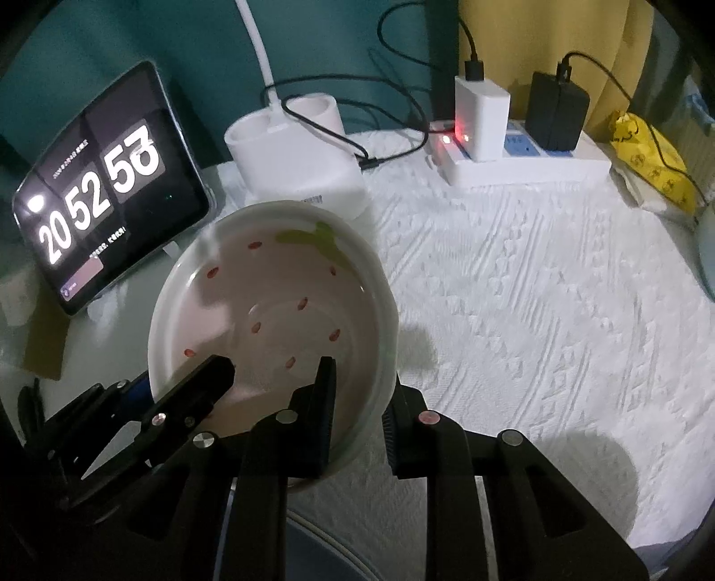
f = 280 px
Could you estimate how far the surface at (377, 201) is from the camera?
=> That's 20.4 cm.
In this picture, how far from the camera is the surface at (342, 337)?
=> Close to 13.9 cm.
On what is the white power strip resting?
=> The white power strip is resting on the white textured surface.
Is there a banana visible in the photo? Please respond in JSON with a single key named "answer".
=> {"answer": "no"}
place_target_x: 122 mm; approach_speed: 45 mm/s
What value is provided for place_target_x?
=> The value provided for place_target_x is 122 mm.
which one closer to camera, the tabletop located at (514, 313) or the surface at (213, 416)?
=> The surface at (213, 416) is closest.
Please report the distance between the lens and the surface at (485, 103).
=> That's 13.2 cm.
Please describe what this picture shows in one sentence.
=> A black robotic gripper is positioned at a pale pink bowl with small red marks above a white textured tabletop, with a screen displaying a clock, a white device and a power strip with plugged-in adapters in the background.
